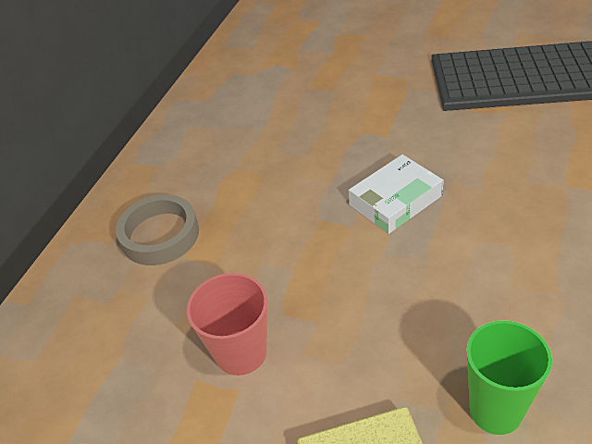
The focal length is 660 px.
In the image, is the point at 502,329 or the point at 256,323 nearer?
the point at 502,329

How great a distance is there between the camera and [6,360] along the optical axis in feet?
2.307

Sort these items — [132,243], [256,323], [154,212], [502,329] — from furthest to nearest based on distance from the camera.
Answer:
[154,212], [132,243], [256,323], [502,329]

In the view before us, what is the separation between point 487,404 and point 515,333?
0.065 m

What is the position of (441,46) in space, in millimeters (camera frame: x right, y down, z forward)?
(231, -278, 1040)

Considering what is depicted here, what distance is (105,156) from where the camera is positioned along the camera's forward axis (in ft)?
3.748

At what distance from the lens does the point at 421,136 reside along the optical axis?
2.922 feet

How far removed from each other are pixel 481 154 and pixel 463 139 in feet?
0.126

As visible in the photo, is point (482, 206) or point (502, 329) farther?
point (482, 206)

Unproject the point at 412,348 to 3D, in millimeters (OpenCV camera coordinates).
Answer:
(117, 127, 661)

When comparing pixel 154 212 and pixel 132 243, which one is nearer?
pixel 132 243

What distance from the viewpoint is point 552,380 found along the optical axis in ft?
2.034

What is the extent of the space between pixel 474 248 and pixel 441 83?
30.7cm

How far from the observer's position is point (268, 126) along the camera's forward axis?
94.2 centimetres

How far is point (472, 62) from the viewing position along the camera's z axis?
0.971m

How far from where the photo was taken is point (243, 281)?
646 millimetres

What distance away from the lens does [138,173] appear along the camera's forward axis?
89.9 centimetres

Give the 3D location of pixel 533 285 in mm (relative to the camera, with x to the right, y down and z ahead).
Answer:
(253, 68, 699)

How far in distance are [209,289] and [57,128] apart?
507mm

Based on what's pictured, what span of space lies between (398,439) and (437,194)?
33.1 centimetres

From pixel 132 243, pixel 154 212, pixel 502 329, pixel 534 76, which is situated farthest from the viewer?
pixel 534 76

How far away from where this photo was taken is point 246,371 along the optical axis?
0.655 metres

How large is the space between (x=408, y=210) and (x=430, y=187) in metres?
0.040
